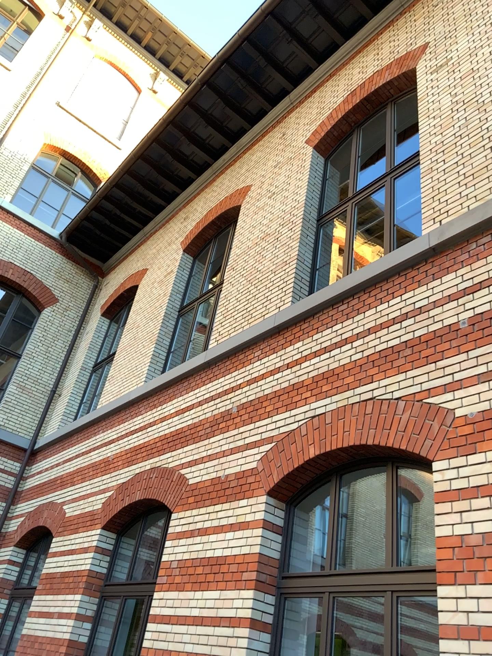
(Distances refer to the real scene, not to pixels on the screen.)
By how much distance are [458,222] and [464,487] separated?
2.16 meters

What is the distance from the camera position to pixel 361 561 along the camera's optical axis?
4.22m

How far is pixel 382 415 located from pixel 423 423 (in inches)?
15.9

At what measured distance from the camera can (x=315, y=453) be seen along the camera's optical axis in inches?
183

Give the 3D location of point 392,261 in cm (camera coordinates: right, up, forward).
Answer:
(134, 54, 495)

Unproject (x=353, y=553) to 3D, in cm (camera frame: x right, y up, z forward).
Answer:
(86, -184, 430)

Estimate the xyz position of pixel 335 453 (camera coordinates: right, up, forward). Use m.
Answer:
(0.76, -1.11, 4.55)

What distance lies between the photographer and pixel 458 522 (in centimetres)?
335

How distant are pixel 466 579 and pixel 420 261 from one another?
8.69 feet

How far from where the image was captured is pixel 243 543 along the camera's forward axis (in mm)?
4828

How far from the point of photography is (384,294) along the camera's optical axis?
4.93 m

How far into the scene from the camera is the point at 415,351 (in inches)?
172

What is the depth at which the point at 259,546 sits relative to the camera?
464 cm

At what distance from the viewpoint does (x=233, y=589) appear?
481cm

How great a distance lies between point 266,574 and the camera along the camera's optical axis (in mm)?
4516
